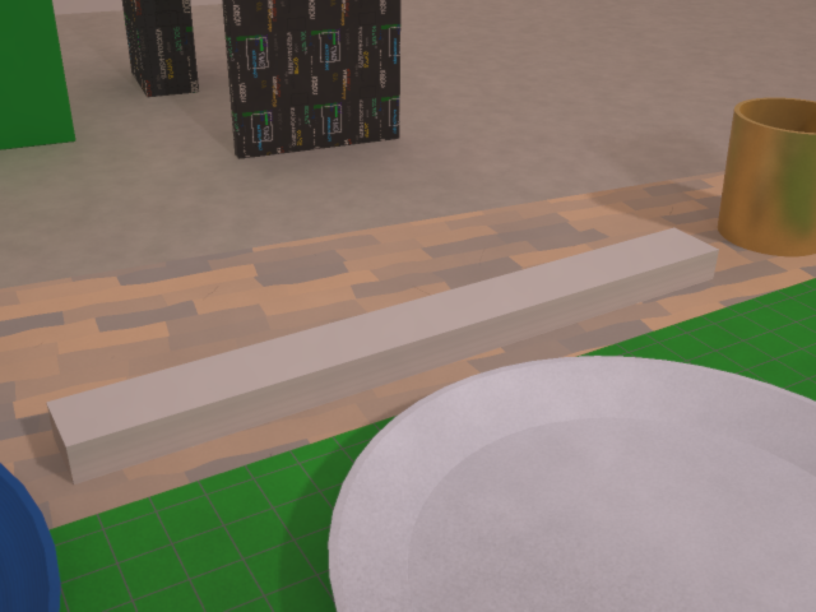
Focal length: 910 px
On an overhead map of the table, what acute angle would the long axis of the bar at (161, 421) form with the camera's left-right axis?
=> ~31°
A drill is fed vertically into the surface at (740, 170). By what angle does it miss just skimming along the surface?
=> ~3°
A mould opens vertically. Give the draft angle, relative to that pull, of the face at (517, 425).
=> ~62°
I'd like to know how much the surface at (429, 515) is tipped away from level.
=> ~0°
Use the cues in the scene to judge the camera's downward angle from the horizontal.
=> ~29°
